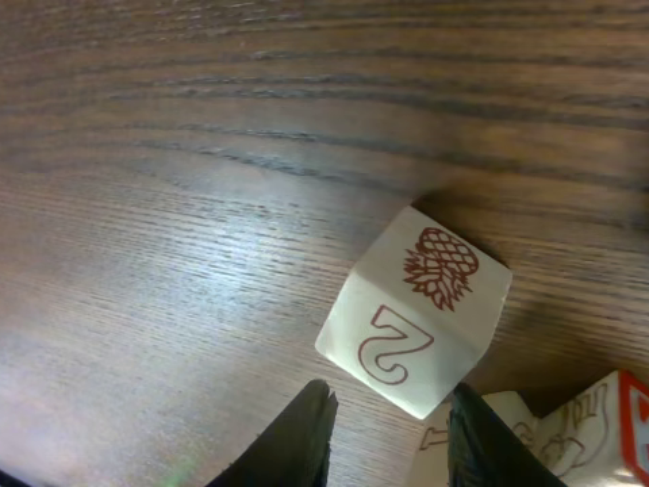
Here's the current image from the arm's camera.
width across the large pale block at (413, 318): 3.0 centimetres
